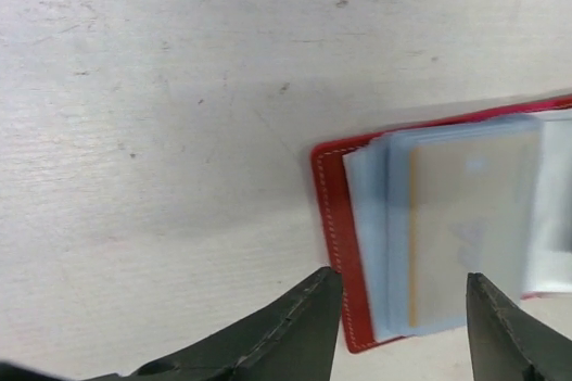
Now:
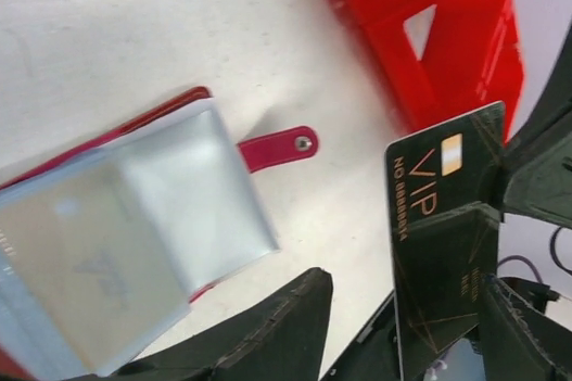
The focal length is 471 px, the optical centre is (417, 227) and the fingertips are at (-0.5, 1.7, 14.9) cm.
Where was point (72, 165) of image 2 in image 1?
[500, 125]
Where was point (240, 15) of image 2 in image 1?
out of view
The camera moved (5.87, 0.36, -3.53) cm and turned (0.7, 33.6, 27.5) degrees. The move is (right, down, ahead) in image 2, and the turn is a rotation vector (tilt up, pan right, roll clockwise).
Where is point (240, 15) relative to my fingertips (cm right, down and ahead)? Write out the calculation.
Match in image 1: out of view, so can't triangulate
Depth by eye ≈ 28.3 cm
Right of the camera ≈ -10.8 cm
Down from the camera ≈ -12.8 cm
Offset = (right, down, depth) - fingertips = (-10.8, -12.8, 28.3) - (-0.5, 1.7, 14.9) = (-10.3, -14.5, 13.4) cm
Between the fingers? no
